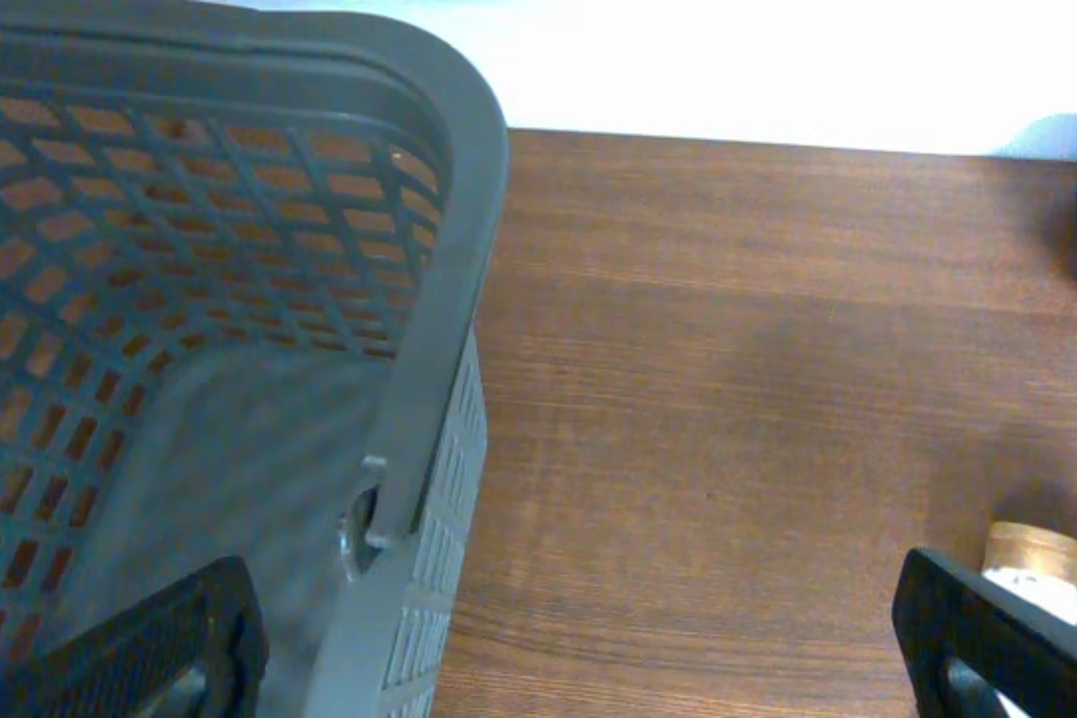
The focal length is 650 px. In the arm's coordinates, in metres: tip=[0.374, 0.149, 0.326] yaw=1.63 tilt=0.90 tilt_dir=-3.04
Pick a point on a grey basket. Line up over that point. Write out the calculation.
Grey basket: pixel (226, 218)
Spot straight below the gripper: (603, 647)
Error right in the image ≈ -0.187 m
Error up in the image ≈ 0.193 m
Image right, in the arm's axes = (cos(yaw), sin(yaw)) = (cos(1.63), sin(1.63)) = (-0.059, 0.998)
Image up, in the arm's axes = (-sin(yaw), cos(yaw)) = (-0.998, -0.059)
Move = error right × image right + error up × image up = -0.187 × (-0.059, 0.998) + 0.193 × (-0.998, -0.059) = (-0.182, -0.198) m
Goal = tip + move = (0.374, 0.149) + (-0.182, -0.198) = (0.192, -0.049) m
Distance to move = √((-0.182)² + (-0.198)²) = 0.269 m
Lined up already (within 0.02 m)? 0.269 ≥ 0.02, so no
